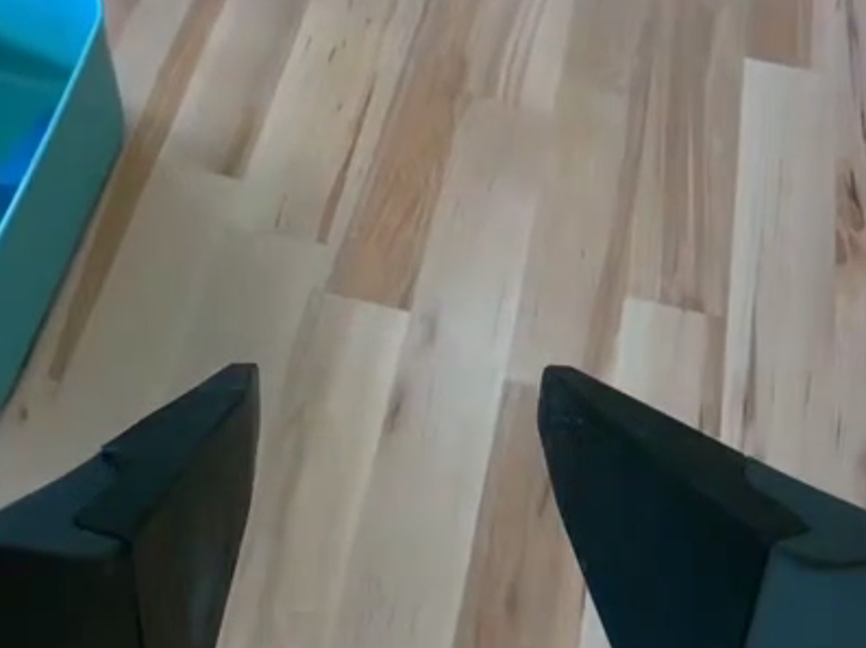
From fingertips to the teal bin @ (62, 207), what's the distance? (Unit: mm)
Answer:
around 216 mm
